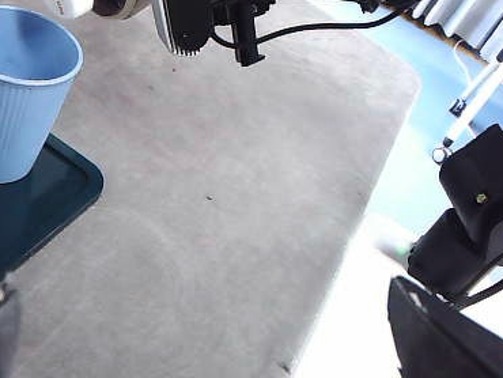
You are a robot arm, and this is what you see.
From the wrist camera's view, on which side of the gripper, left or right, could another object sit while sharing the blue cup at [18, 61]'s side?
A) left
B) right
Answer: A)
Where, right or left, would the blue cup be in a top-bottom flipped copy of the picture?
A) right
B) left
Answer: B)
